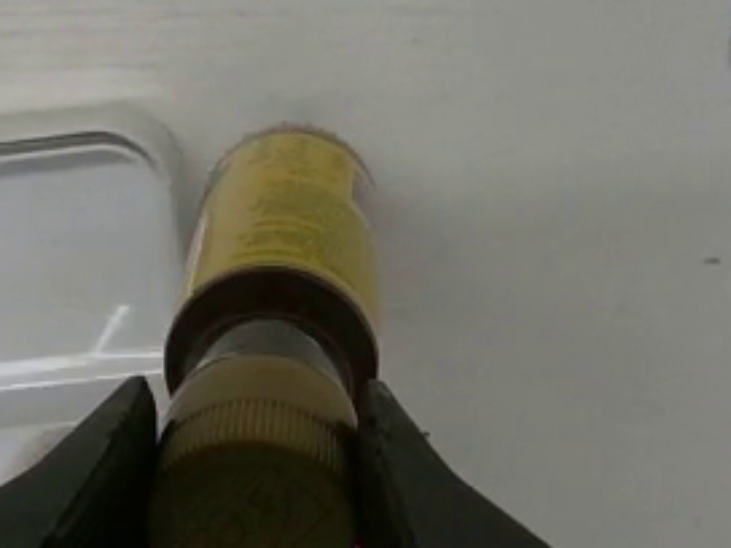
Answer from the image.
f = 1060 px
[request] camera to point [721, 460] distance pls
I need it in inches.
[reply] approx. 14.3 inches
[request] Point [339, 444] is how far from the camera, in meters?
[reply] approx. 0.133 meters
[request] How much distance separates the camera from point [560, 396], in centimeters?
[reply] approx. 35.3 centimeters
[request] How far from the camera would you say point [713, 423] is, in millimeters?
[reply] approx. 360 millimeters
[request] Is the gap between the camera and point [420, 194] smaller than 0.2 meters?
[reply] nope
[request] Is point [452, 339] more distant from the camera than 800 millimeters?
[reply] nope
